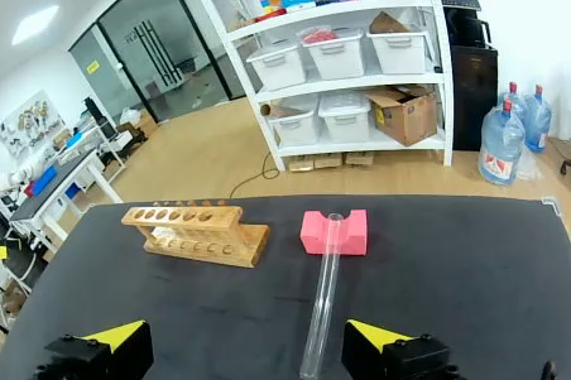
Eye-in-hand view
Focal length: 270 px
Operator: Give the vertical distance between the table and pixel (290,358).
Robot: 0.0 cm.
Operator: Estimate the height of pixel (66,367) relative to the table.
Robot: 23.7 cm.
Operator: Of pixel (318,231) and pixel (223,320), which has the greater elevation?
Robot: Pixel (318,231).
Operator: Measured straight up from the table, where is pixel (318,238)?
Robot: 3.1 cm.
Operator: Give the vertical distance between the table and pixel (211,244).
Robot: 1.6 cm.
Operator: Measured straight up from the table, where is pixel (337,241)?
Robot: 2.9 cm.
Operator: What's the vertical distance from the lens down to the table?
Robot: 28.0 cm.
